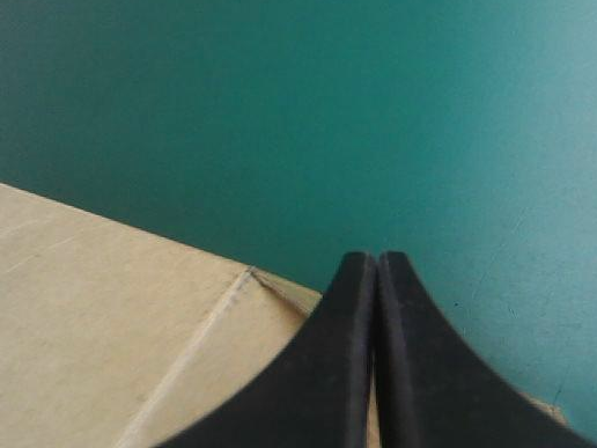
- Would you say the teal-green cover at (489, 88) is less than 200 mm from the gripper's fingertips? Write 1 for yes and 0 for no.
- 0
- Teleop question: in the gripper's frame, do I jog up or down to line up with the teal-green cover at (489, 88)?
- down
